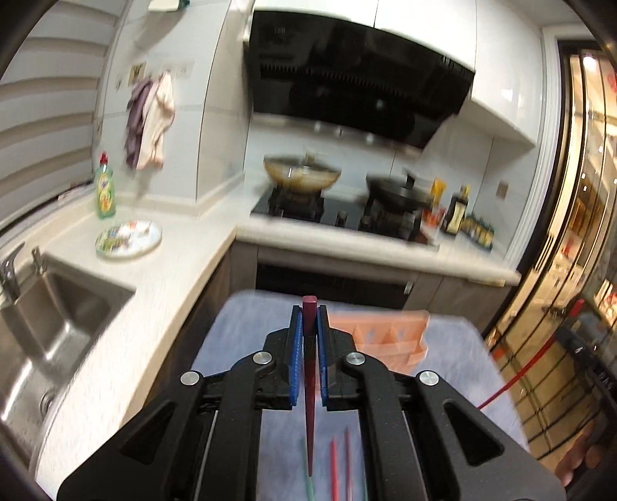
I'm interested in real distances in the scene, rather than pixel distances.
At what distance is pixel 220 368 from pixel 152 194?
0.634 m

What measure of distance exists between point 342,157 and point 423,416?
1.252 meters

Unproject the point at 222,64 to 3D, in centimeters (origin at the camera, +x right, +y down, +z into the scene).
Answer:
(-27.8, -59.6, 55.2)

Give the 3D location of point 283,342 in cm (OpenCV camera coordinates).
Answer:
(-1.0, 3.7, 8.9)

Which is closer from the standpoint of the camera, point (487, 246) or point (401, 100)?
point (401, 100)

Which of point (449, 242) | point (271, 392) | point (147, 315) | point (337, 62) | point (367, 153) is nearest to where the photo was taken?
point (271, 392)

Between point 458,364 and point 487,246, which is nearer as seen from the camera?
point 458,364

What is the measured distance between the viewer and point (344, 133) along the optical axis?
1.066 metres

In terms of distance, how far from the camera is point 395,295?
86.8cm

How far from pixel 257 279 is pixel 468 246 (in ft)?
3.392

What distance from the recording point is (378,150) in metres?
1.149

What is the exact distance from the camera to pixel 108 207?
577 mm

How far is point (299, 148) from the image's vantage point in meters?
1.154

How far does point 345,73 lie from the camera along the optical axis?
719mm

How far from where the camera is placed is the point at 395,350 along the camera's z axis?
0.295 metres

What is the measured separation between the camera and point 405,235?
0.925 meters

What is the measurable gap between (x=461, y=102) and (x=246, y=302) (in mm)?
1080
